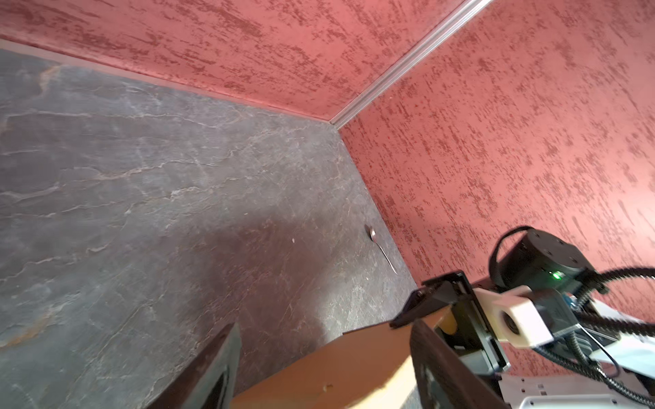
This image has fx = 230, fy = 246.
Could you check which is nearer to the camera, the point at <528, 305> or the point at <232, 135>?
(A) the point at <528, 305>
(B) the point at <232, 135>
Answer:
A
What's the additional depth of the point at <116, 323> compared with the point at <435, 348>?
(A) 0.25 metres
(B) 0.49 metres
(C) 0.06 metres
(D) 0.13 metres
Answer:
D
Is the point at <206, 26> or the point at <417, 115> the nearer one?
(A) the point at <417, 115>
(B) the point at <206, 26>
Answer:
B
